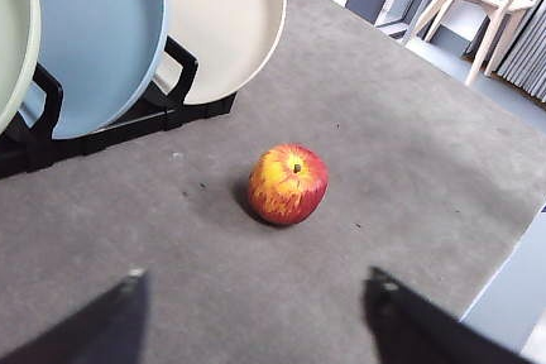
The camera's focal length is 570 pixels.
How far back from the lens is the apple? -> 515 millimeters
How broad is the apple? -> 68 millimeters
